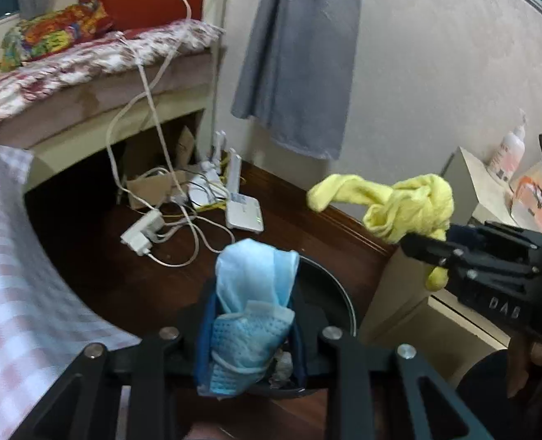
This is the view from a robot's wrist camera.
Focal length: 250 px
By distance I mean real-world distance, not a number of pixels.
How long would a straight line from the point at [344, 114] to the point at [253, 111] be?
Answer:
Roughly 25.0 cm in a straight line.
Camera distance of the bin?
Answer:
40.7 cm.
